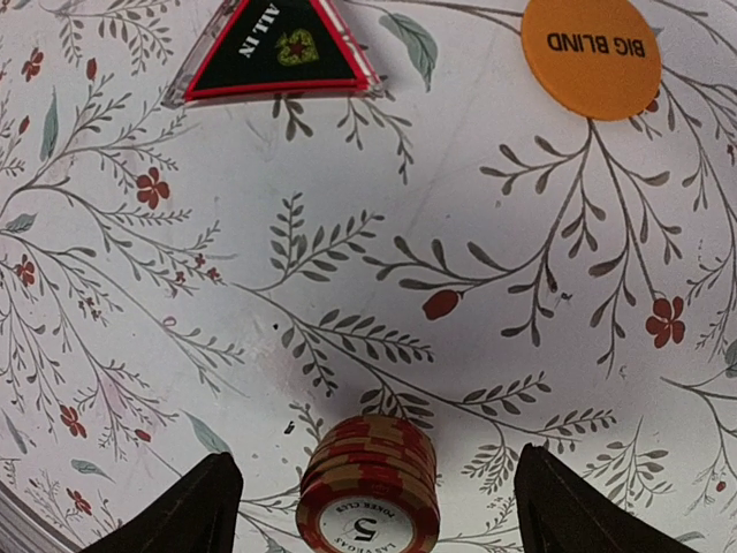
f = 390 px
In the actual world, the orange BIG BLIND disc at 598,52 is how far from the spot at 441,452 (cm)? Around 13.7 cm.
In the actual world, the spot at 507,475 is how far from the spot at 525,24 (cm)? Around 14.7 cm.
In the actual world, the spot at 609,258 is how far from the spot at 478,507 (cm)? Around 9.8 cm.
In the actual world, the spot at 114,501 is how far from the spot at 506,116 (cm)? Around 23.8 cm.
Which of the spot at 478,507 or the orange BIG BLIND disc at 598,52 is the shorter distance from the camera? The orange BIG BLIND disc at 598,52.
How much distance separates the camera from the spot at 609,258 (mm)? Around 105 mm.
